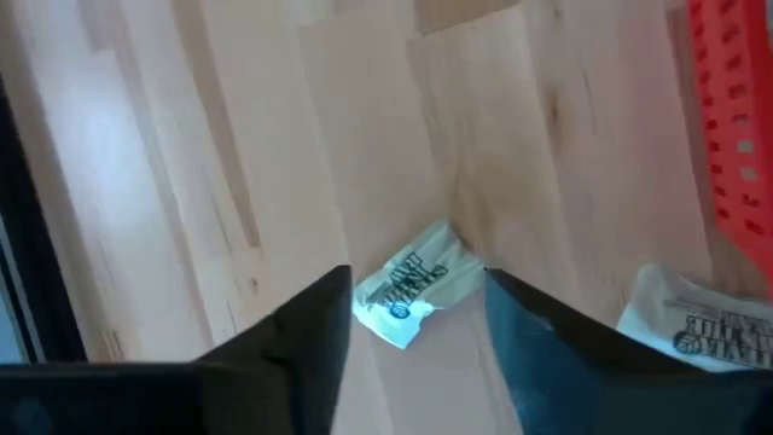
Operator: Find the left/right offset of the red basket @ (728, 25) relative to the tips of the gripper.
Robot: right by 3.0 inches
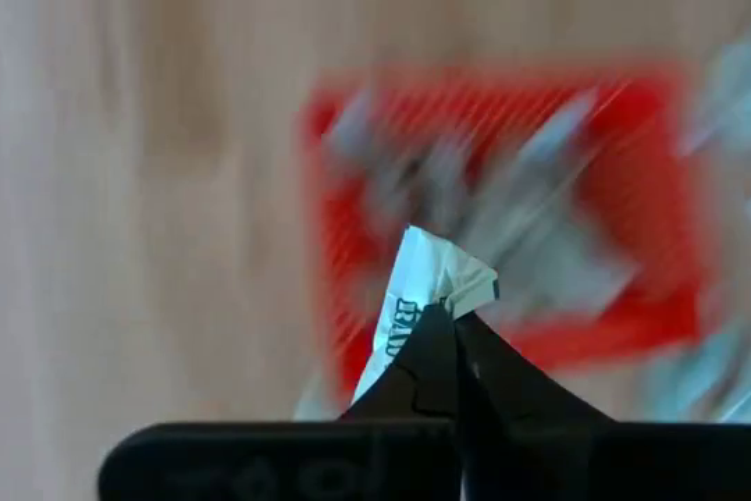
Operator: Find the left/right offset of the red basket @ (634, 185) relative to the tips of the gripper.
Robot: right by 3.6 inches
